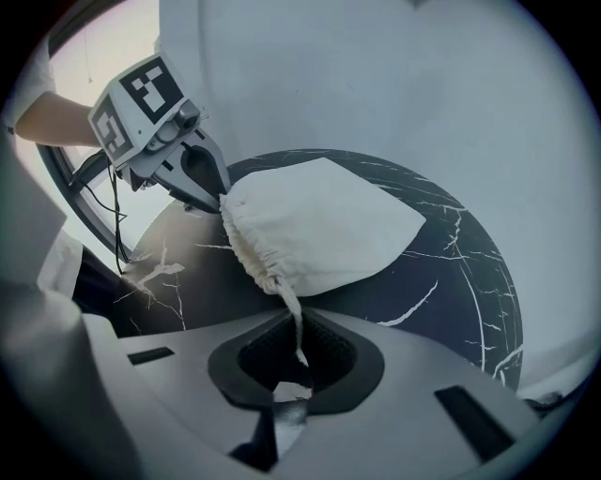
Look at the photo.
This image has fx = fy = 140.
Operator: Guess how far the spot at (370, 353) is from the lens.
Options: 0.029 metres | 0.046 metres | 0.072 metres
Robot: 0.046 metres
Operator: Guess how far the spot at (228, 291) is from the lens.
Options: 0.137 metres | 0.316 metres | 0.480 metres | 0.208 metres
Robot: 0.137 metres
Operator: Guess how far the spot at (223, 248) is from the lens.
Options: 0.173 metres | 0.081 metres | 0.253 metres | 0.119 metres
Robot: 0.173 metres
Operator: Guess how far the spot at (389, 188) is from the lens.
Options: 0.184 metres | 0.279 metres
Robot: 0.279 metres
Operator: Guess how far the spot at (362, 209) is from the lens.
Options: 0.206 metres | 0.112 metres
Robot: 0.206 metres
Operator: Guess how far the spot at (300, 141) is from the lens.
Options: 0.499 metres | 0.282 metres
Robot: 0.499 metres
